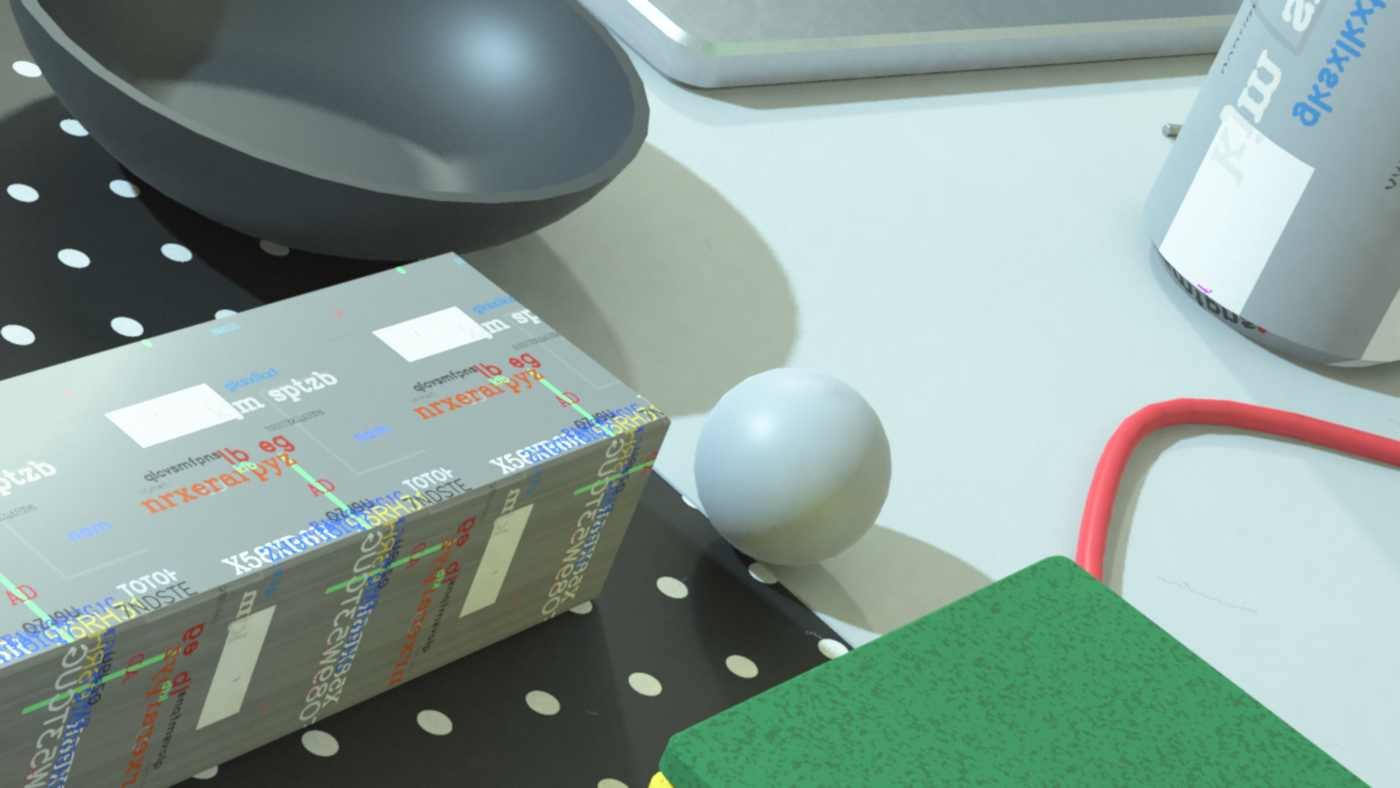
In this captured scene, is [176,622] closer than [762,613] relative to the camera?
Yes

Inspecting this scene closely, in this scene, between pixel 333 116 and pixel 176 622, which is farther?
pixel 333 116

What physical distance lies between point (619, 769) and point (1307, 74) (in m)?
0.25

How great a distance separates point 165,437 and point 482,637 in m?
0.07

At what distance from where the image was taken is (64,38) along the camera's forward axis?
1.706 feet

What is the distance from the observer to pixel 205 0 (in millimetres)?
600

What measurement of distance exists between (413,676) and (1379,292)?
27.2 cm

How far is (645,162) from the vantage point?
632 millimetres

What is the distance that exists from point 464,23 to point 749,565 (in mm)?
147

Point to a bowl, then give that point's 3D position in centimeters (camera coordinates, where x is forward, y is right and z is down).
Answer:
(351,112), at (59.7, -6.8, -5.5)

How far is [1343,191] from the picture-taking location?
637 millimetres

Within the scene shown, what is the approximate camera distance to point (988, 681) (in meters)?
0.45

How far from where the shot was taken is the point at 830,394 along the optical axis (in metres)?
0.51

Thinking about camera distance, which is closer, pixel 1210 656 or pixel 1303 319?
pixel 1210 656

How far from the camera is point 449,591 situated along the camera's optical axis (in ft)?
1.49

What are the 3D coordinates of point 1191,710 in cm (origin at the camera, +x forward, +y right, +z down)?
(46.1, 7.4, 4.7)

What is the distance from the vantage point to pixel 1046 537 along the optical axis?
1.847 feet

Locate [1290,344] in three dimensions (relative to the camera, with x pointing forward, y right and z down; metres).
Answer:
(0.657, 0.126, -0.011)
